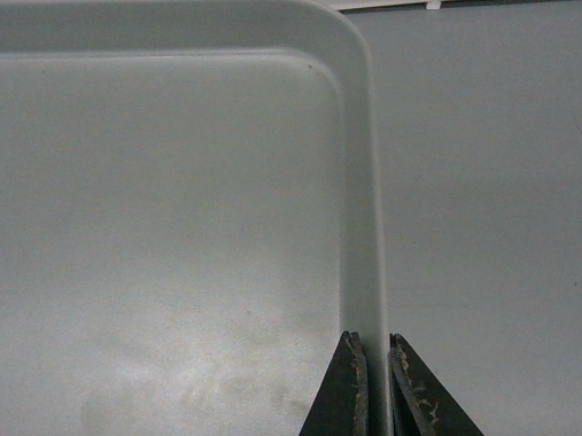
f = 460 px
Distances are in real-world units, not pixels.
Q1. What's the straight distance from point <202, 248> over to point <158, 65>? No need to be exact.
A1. It comes to 3 inches.

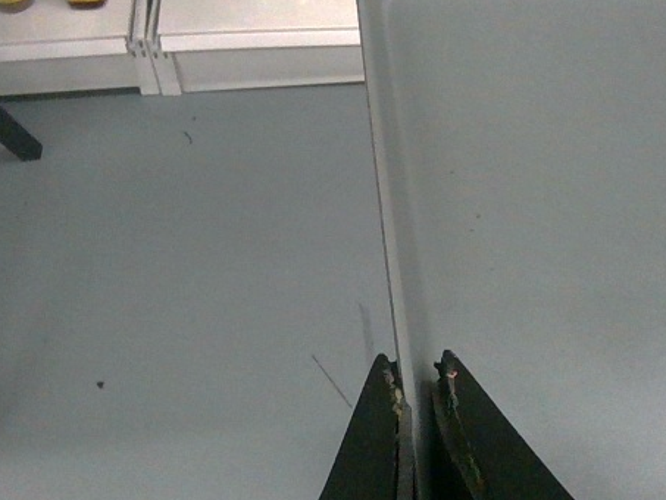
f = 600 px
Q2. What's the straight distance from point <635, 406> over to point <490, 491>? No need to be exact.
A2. It comes to 2 inches.

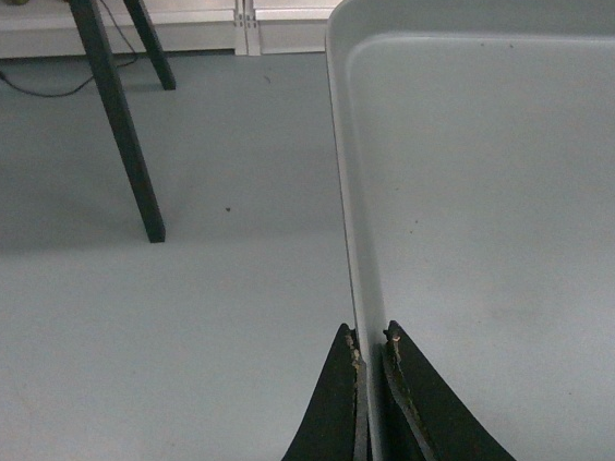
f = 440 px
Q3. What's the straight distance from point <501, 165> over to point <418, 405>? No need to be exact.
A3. It comes to 4 inches.

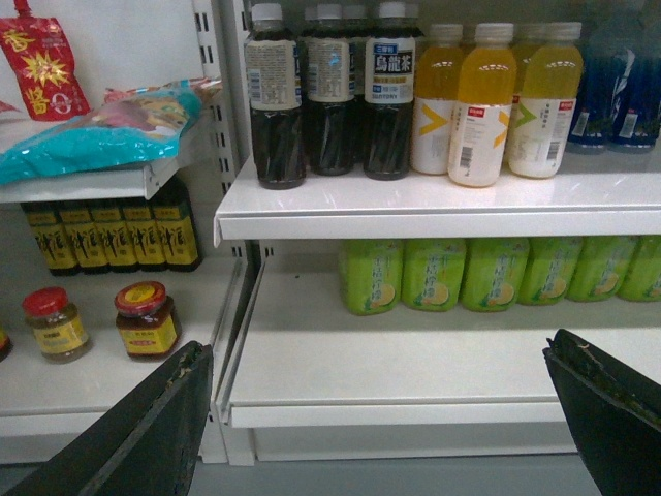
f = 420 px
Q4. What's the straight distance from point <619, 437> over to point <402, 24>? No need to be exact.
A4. It comes to 21 inches.

